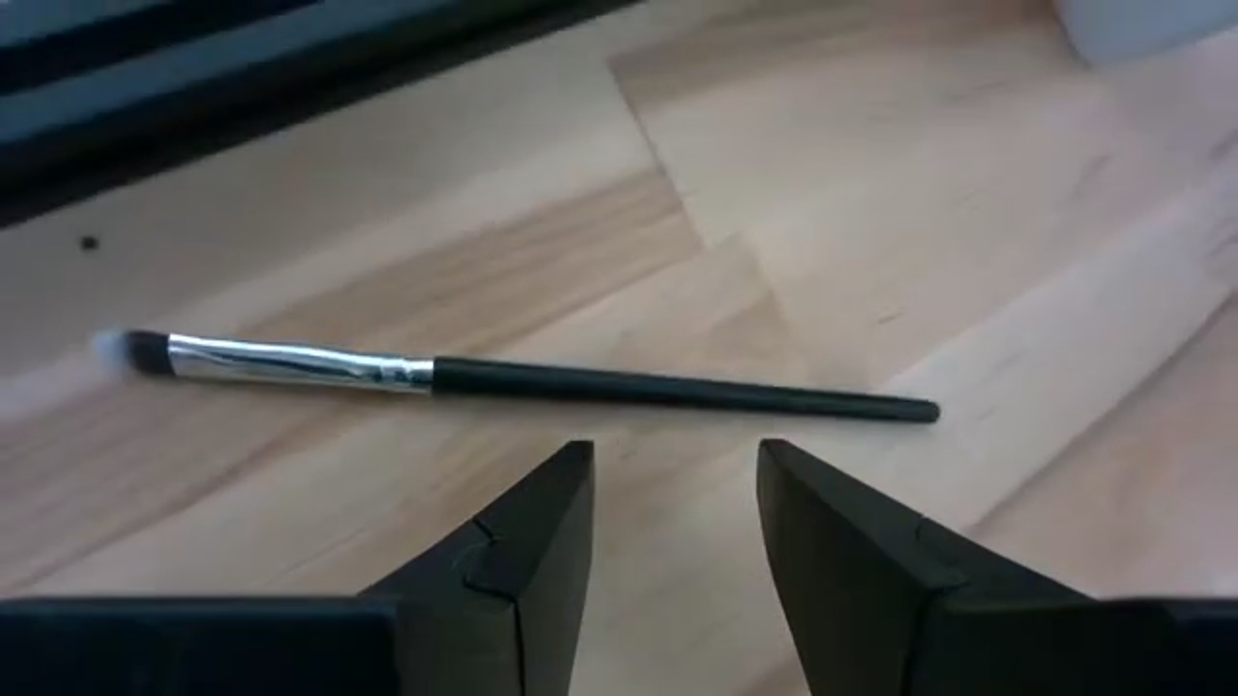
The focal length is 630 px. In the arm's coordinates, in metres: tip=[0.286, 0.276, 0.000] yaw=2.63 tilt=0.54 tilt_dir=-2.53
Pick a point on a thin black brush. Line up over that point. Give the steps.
Thin black brush: pixel (542, 379)
Where the gripper would land: (661, 461)
Error right in the image ≈ -0.024 m
Error up in the image ≈ 0.015 m
Image right, in the arm's axes = (cos(yaw), sin(yaw)) = (cos(2.63), sin(2.63)) = (-0.872, 0.490)
Image up, in the arm's axes = (-sin(yaw), cos(yaw)) = (-0.490, -0.872)
Move = error right × image right + error up × image up = -0.024 × (-0.872, 0.490) + 0.015 × (-0.490, -0.872) = (0.014, -0.025) m
Target = tip + move = (0.286, 0.276) + (0.014, -0.025) = (0.300, 0.251) m
Length of the move = √(0.014² + (-0.025)²) = 0.029 m
Lined up already (within 0.02 m)? 0.029 ≥ 0.02, so no
